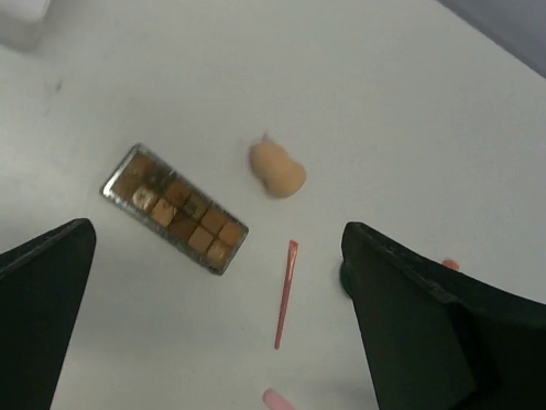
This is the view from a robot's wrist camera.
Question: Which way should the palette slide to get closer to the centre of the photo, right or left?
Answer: right

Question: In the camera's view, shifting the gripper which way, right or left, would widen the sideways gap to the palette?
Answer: right

